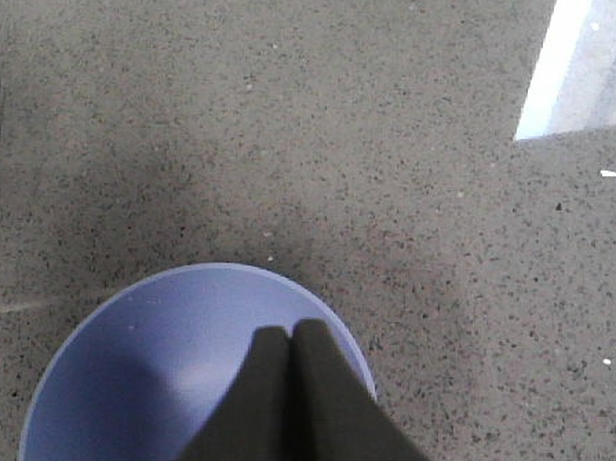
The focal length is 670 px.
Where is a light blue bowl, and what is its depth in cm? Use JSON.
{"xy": [144, 370], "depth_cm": 33.5}
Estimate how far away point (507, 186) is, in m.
0.404
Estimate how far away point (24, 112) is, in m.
0.473
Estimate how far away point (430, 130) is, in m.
0.431
